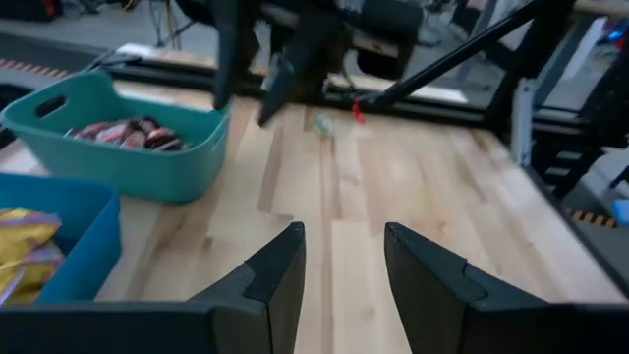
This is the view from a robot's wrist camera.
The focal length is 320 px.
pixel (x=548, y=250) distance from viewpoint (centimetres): 37.7
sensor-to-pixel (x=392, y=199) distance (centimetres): 41.2
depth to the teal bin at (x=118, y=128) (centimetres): 36.0
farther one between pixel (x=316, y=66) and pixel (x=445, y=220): pixel (x=445, y=220)
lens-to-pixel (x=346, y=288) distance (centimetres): 30.0
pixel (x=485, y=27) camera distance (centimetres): 51.0
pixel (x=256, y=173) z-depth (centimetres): 41.2
